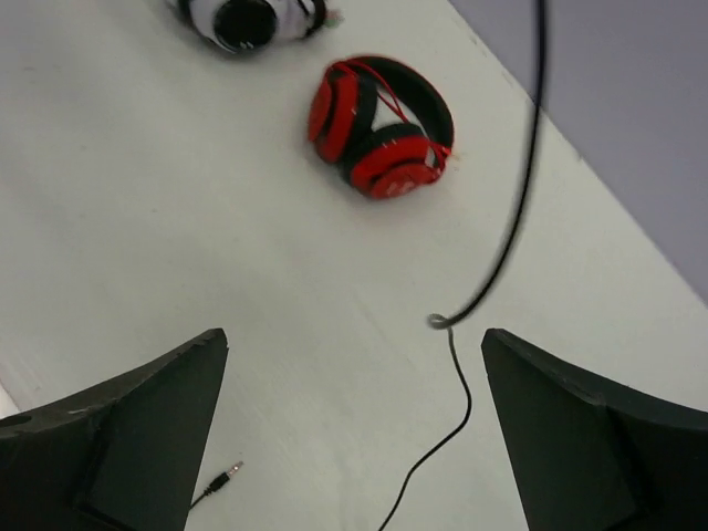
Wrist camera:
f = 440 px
**Question:** Please report the distance between the fingertips and the black-and-white headphones. Give it in mm. Just the number.
**Answer:** 409

